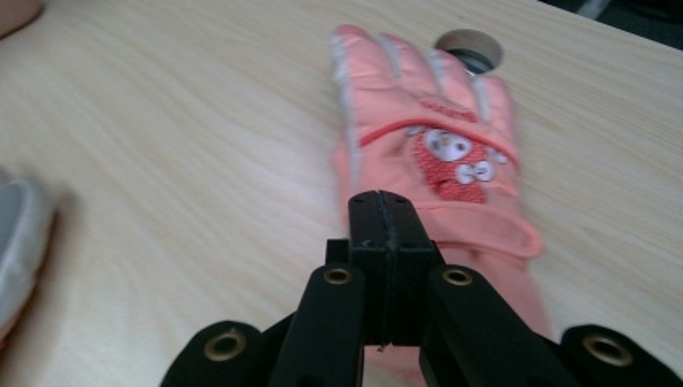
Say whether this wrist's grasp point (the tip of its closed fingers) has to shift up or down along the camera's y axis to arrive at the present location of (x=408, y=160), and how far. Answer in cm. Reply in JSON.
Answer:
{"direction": "up", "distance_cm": 2.3}

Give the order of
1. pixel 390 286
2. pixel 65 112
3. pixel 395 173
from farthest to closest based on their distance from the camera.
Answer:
1. pixel 65 112
2. pixel 395 173
3. pixel 390 286

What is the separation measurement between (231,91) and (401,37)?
0.130 meters

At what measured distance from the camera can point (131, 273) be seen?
0.619 ft

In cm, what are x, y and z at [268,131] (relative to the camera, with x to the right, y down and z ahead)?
(-4.7, -4.0, 22.7)

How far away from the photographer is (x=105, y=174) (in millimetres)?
219

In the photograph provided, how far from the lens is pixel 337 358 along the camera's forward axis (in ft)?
0.167

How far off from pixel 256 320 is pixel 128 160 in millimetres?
136

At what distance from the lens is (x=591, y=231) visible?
0.589 ft

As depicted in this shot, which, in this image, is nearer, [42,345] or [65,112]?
[42,345]

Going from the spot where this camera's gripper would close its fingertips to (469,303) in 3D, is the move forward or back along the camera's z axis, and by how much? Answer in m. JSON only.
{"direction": "back", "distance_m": 0.050}

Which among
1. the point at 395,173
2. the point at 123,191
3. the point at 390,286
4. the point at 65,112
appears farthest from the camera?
the point at 65,112

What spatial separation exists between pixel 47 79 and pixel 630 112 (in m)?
0.405

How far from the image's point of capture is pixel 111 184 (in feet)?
0.709

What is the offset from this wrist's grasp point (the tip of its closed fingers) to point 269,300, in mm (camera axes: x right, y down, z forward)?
(-45, 48, 65)

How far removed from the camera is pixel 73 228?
0.204 meters

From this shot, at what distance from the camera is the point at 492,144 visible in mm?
184

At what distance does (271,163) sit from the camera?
0.215 metres

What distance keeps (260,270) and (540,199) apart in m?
0.156

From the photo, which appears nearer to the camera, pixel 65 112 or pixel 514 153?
pixel 514 153

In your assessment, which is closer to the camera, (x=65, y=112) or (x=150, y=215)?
(x=150, y=215)

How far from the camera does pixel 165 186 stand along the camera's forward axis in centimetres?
21.3

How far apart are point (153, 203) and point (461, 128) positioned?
0.181m

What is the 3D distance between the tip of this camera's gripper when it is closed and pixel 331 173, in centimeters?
10.0

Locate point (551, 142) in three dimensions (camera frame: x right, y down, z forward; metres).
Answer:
(0.125, -0.030, 0.206)

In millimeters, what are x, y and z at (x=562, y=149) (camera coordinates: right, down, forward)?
(130, -26, 203)
